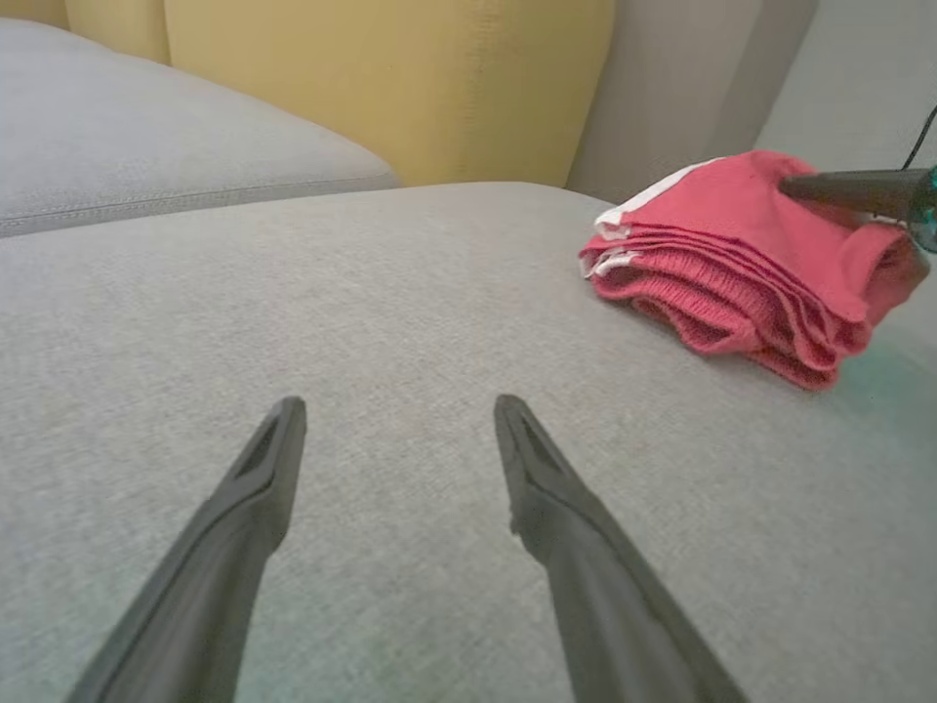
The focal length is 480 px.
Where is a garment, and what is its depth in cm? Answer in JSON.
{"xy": [729, 264], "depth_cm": 23.4}
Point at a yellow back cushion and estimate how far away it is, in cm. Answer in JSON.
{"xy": [378, 77], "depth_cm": 71.7}
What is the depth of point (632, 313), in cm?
26.8
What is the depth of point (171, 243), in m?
0.267
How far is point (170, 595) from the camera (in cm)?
6.1
